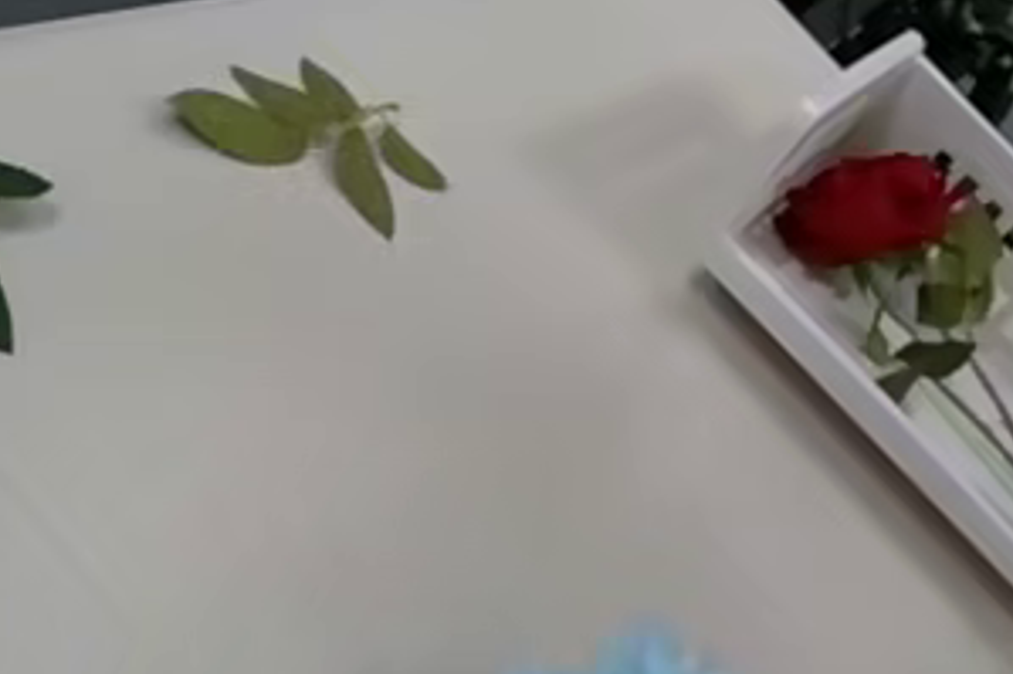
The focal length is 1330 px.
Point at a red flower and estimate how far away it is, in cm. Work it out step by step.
Position in the image: (869, 208)
Endpoints: (858, 157), (879, 260)
Apparent span = sqrt((879 - 858)^2 + (260 - 157)^2) = 105 px
True span: about 6.9 cm
Distance from the camera = focal length * true span / apparent span = 1330 * 6.9 / 105 = 87.4 cm
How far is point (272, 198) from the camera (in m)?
0.623
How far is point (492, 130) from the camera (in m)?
0.770
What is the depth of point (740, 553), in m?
0.672
